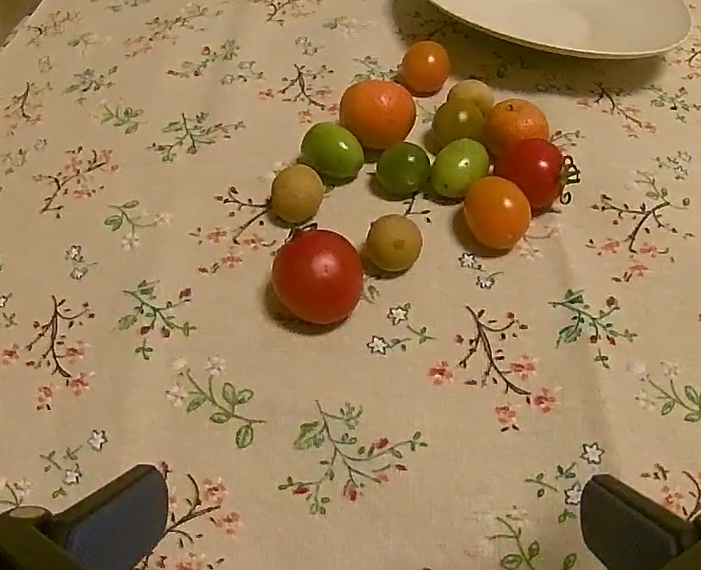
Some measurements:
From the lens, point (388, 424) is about 25.0 cm away.
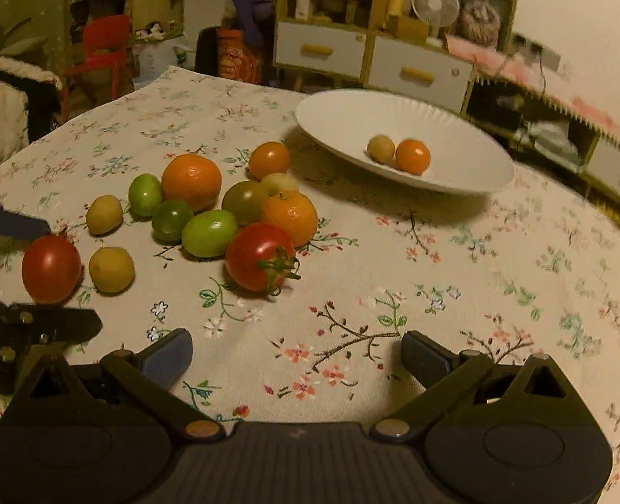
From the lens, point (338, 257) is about 19.0 cm away.
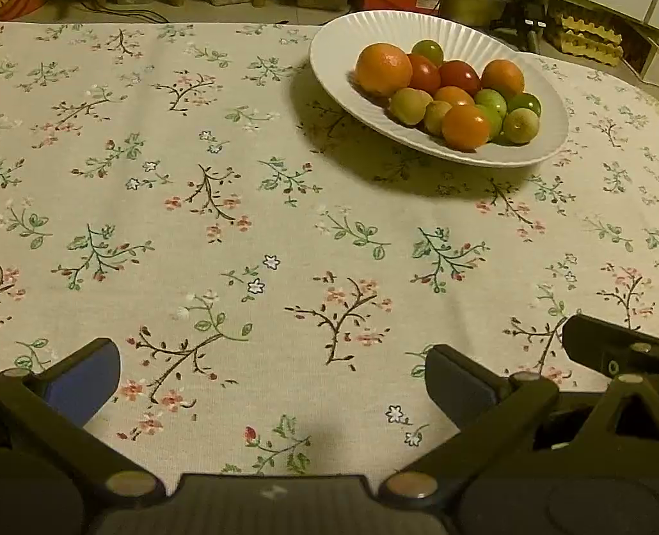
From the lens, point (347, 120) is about 33.9 cm away.
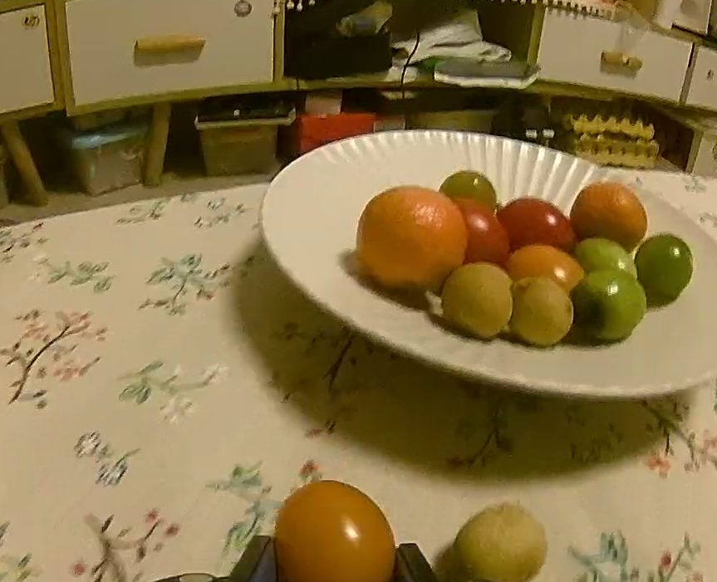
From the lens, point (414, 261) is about 21.7 cm away.
